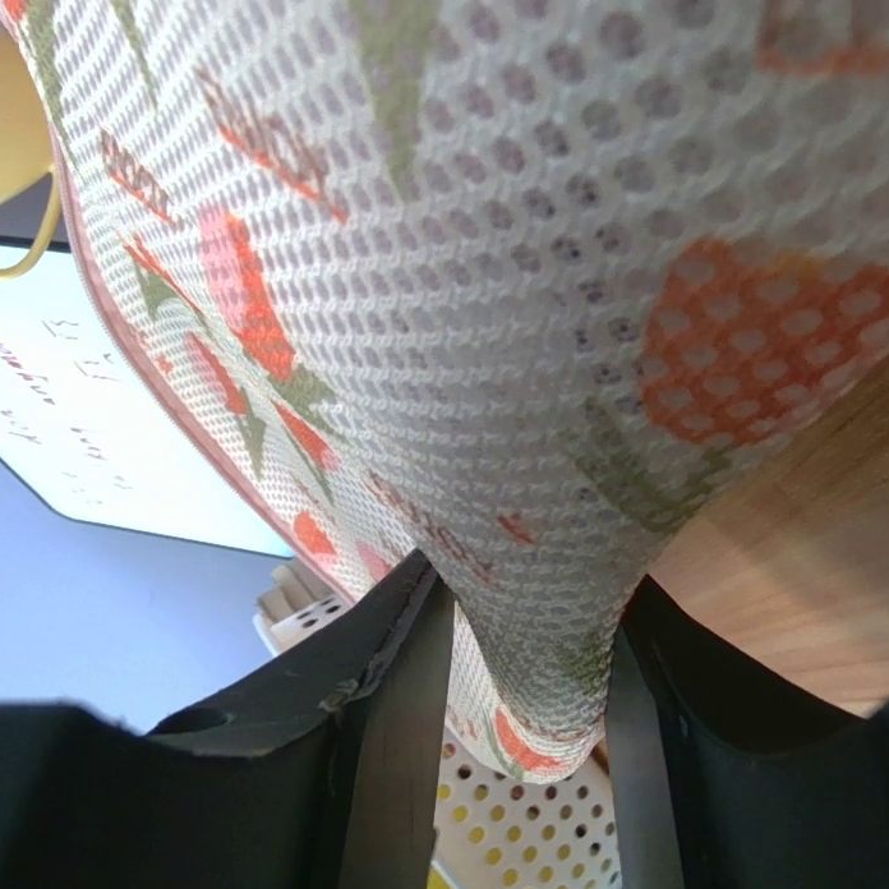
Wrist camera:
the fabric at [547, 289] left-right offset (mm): 2 to the right
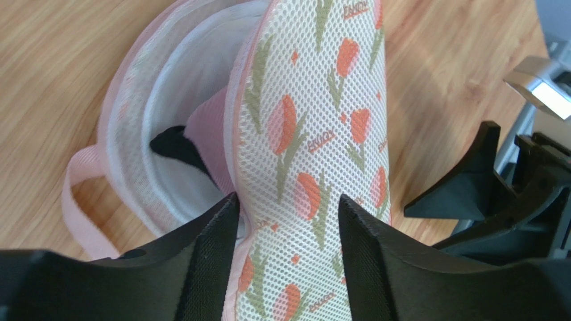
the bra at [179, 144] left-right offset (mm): 57 to the left
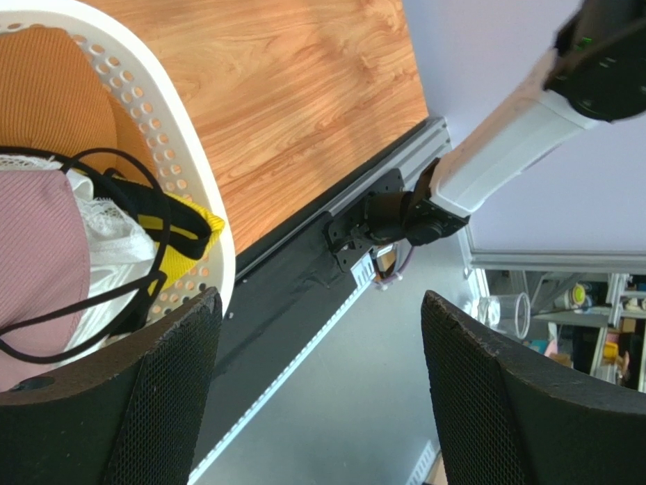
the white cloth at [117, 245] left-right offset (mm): 122 to the left
